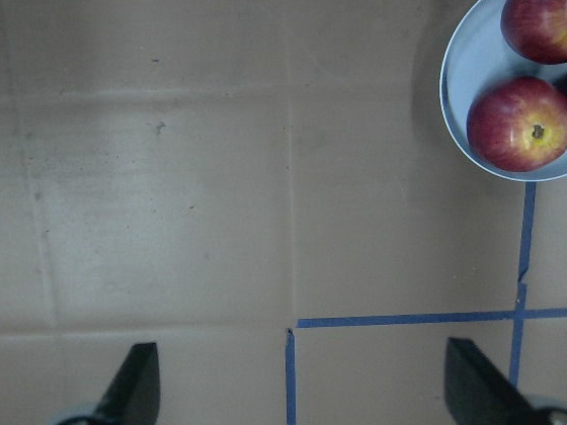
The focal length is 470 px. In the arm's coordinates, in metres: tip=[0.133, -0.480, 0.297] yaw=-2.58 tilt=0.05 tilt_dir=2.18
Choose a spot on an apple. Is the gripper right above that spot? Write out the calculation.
Apple: at (521, 120)
Spot straight below the gripper: (278, 196)
Offset right in the picture: about 0.191 m
Offset up in the picture: about 0.070 m
Picture right, in the arm's axes = (cos(yaw), sin(yaw)) = (cos(-2.58), sin(-2.58)) = (-0.846, -0.533)
Picture up, in the arm's axes = (-sin(yaw), cos(yaw)) = (0.533, -0.846)
Move = offset right * picture right + offset up * picture up = 0.191 * (-0.846, -0.533) + 0.070 * (0.533, -0.846) = (-0.124, -0.161) m
Goal = tip + move = (0.133, -0.480) + (-0.124, -0.161) = (0.009, -0.641) m
Length of the move = sqrt((-0.124)^2 + (-0.161)^2) = 0.203 m
Lined up (within 0.02 m)? 0.203 >= 0.02, so no
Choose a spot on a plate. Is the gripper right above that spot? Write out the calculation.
Plate: at (479, 60)
Spot straight below the gripper: (278, 196)
Offset right in the picture: about 0.182 m
Offset up in the picture: about 0.123 m
Picture right, in the arm's axes = (cos(yaw), sin(yaw)) = (cos(-2.58), sin(-2.58)) = (-0.846, -0.533)
Picture up, in the arm's axes = (-sin(yaw), cos(yaw)) = (0.533, -0.846)
Move = offset right * picture right + offset up * picture up = 0.182 * (-0.846, -0.533) + 0.123 * (0.533, -0.846) = (-0.088, -0.201) m
Goal = tip + move = (0.133, -0.480) + (-0.088, -0.201) = (0.045, -0.681) m
Length of the move = sqrt((-0.088)^2 + (-0.201)^2) = 0.219 m
Lined up (within 0.02 m)? 0.219 >= 0.02, so no
